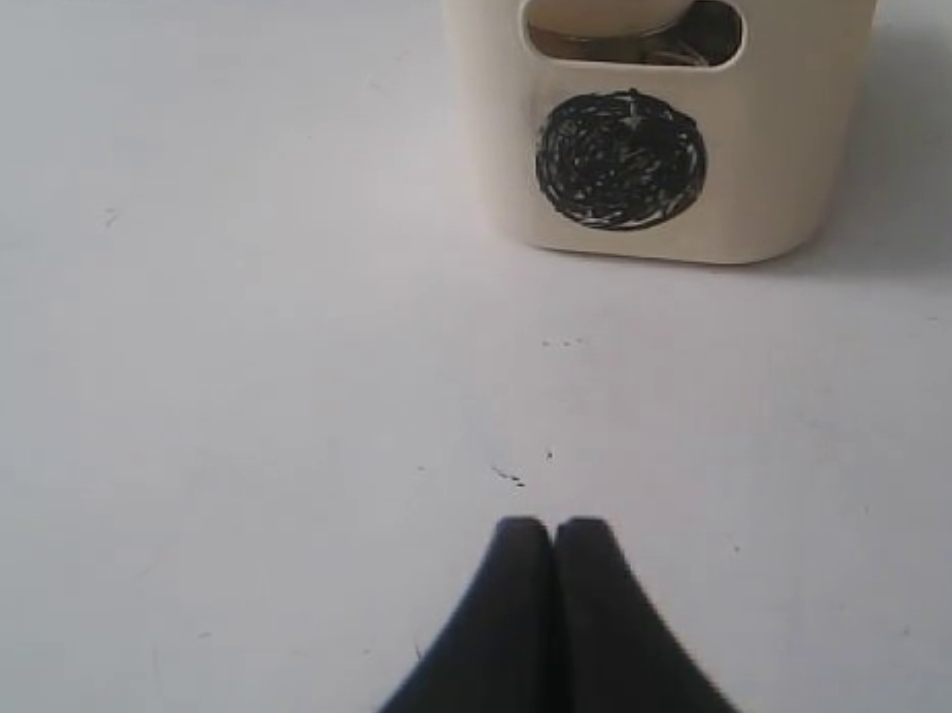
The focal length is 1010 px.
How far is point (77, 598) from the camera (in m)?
0.30
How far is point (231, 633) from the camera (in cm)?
29.2
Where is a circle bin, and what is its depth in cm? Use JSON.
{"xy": [709, 165], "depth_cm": 38.3}
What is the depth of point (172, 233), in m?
0.46
